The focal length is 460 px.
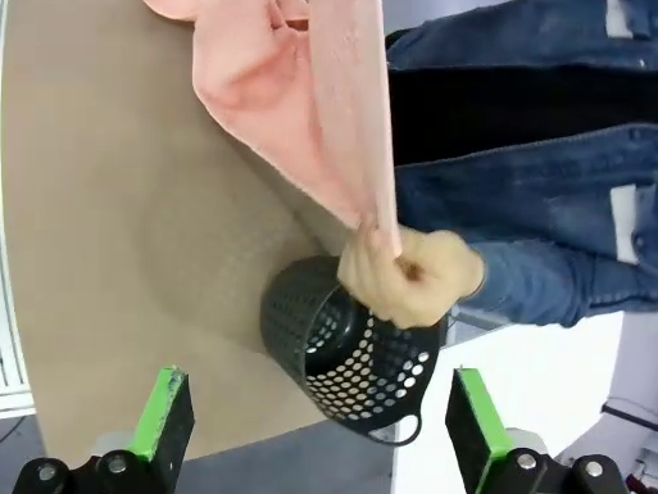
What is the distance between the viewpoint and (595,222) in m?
0.541

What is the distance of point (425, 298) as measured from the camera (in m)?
0.360

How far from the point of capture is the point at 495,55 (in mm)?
592

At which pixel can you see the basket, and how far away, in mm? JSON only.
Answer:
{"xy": [334, 347], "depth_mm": 802}

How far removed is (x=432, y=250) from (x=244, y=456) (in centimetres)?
168.6

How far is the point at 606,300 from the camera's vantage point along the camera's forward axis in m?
0.549

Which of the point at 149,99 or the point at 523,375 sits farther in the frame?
the point at 523,375

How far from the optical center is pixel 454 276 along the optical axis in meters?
0.372

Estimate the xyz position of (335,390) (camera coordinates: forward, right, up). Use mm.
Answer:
(709, 12, -226)

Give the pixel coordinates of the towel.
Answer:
[303,85]

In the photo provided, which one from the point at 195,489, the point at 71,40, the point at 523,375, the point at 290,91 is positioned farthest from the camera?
the point at 195,489

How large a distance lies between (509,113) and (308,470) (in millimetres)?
1828

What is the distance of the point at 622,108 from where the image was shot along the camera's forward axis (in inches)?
18.82

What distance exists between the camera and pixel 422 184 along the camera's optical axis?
740 millimetres

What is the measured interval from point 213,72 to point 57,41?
0.229m

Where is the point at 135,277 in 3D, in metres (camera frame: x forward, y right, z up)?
(0.615, -0.272, -0.043)

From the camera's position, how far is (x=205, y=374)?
688 millimetres

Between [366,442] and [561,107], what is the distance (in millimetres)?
1924

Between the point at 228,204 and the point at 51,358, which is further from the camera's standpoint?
the point at 228,204
